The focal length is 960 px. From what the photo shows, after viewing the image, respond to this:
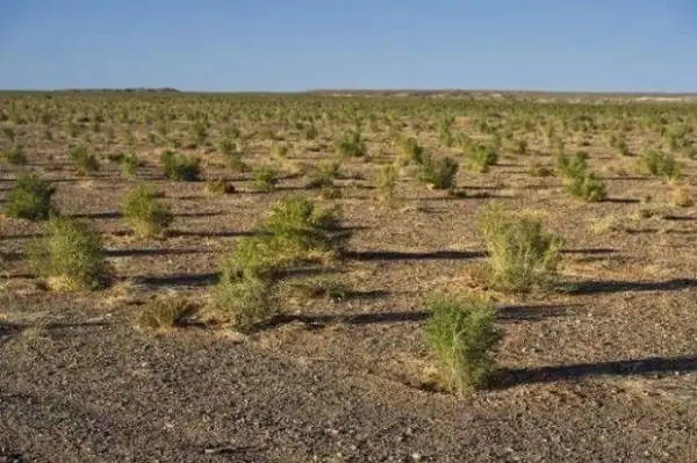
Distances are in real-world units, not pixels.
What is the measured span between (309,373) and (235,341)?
151 centimetres

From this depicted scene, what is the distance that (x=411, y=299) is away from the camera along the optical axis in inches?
532

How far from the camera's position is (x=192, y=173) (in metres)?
30.0

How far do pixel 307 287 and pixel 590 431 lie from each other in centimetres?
588

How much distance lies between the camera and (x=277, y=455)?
7.77m

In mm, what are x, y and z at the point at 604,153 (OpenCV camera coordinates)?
(11033, -3353, 41312)

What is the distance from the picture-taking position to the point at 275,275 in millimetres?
14742

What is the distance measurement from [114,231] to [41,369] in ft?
31.6

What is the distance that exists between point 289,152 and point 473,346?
1218 inches

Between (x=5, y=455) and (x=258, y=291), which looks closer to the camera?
(x=5, y=455)

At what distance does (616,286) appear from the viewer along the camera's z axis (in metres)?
14.4

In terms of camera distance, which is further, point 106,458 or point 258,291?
point 258,291

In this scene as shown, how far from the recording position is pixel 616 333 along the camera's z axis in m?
11.7

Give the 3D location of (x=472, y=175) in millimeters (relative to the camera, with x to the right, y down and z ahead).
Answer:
(4031, -1817, 31250)

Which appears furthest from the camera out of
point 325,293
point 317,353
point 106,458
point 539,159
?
point 539,159

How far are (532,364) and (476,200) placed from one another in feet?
49.1

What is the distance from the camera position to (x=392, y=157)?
127 feet

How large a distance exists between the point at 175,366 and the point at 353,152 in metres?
27.5

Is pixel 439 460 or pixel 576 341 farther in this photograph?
pixel 576 341

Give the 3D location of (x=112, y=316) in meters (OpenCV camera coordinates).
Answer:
(-3.08, 1.11, 12.50)

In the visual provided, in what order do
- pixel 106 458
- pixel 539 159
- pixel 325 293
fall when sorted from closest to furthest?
pixel 106 458 < pixel 325 293 < pixel 539 159

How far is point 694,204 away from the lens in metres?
24.3

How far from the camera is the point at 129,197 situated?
19.3 meters
